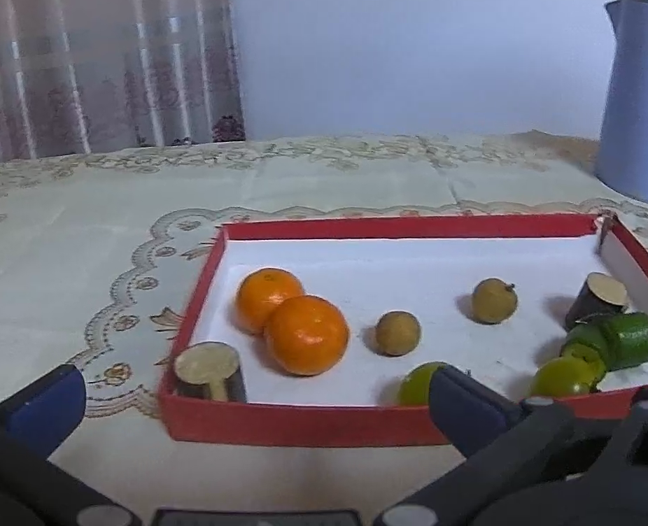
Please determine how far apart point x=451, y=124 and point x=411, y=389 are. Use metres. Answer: Taking depth into account, point x=451, y=124 and point x=411, y=389 are 1.047 m apart.
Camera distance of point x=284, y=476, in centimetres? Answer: Point x=284, y=476 appears at a camera distance of 23.0 cm.
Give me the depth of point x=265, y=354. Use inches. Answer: The z-distance from the camera to point x=265, y=354 is 12.0 in.
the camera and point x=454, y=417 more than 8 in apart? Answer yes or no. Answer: no
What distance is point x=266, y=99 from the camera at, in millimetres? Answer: Point x=266, y=99 appears at a camera distance of 1334 mm.
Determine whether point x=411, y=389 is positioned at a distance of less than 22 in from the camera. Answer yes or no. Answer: yes
